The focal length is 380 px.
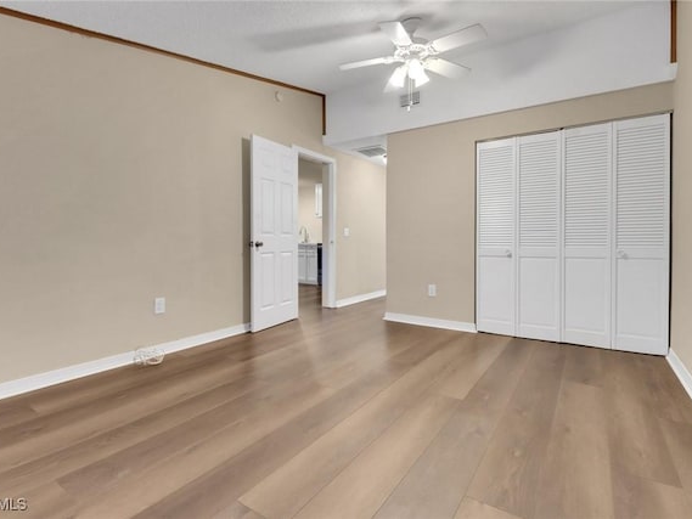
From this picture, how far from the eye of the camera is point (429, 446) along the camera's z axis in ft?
5.79

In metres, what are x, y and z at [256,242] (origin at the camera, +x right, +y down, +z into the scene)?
(-0.92, -0.17, 3.78)

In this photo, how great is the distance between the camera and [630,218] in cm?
320

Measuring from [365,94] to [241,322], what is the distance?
2981 millimetres

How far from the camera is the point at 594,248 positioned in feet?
11.0

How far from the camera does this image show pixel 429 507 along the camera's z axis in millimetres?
1364

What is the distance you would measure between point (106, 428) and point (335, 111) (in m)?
4.09

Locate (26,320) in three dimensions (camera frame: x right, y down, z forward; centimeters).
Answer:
(-209, 40, 237)

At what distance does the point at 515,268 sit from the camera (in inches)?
146

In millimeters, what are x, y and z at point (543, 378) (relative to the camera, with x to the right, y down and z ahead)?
(1350, 819, 2638)

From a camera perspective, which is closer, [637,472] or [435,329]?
[637,472]

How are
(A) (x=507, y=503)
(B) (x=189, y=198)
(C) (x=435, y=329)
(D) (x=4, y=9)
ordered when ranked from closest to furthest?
(A) (x=507, y=503)
(D) (x=4, y=9)
(B) (x=189, y=198)
(C) (x=435, y=329)

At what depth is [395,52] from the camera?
10.1 feet

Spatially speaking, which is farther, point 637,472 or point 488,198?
point 488,198

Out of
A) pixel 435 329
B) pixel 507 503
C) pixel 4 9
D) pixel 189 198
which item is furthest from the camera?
pixel 435 329

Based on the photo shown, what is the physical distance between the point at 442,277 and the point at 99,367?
10.6 feet

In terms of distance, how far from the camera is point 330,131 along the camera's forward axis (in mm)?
4796

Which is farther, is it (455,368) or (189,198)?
(189,198)

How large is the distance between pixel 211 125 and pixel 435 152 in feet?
7.60

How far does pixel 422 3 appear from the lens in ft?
9.24

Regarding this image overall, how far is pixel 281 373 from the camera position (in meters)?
2.69

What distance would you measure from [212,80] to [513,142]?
2.94m

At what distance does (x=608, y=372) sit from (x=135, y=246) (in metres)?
3.68
